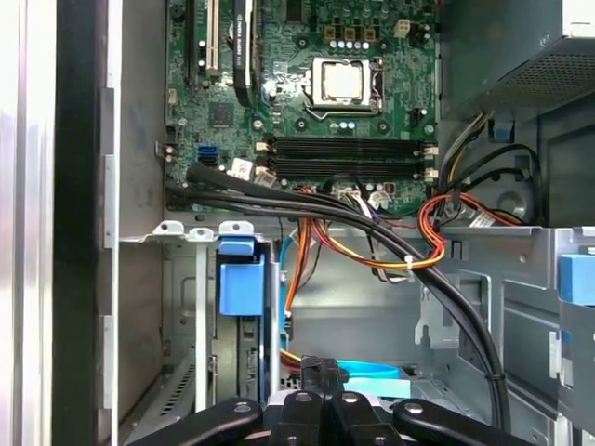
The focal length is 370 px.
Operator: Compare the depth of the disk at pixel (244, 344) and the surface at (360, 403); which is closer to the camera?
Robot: The surface at (360, 403)
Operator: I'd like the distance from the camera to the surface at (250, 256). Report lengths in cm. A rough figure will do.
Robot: 19 cm
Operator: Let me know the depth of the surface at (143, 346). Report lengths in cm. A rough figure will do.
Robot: 28 cm
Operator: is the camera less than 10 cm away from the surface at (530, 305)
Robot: Nope
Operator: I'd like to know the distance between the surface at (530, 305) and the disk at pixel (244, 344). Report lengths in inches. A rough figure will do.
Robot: 7 in
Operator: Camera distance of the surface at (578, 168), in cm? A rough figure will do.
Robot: 31 cm
